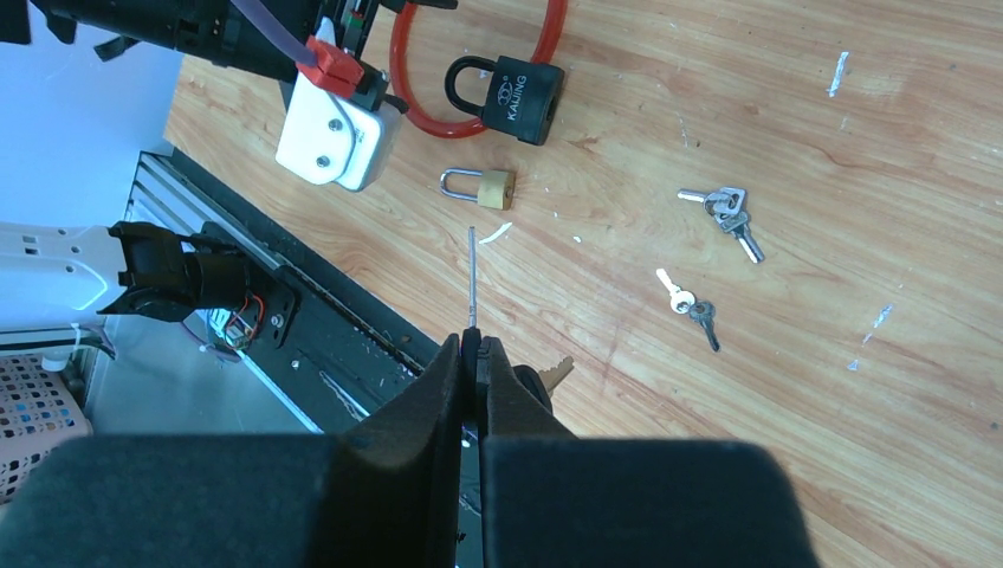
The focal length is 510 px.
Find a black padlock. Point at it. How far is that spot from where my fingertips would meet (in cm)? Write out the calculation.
Where the fingertips would meet: at (476, 348), depth: about 14.9 cm
Black padlock: at (524, 91), depth: about 36.6 cm
Ahead = object depth - fingertip depth = 36.6 - 14.9 = 21.7 cm
Right of the fingertips: about 2.6 cm
Down from the fingertips: about -15.6 cm
Straight-line distance = sqrt(ahead^2 + right^2 + down^2) = sqrt(21.7^2 + 2.6^2 + (-15.6)^2) = 26.9 cm
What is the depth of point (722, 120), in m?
0.328
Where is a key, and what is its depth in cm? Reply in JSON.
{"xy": [701, 312], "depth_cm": 33.3}
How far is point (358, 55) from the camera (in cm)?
26.0
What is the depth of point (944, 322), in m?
0.271
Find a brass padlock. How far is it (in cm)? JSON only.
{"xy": [496, 188], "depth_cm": 40.2}
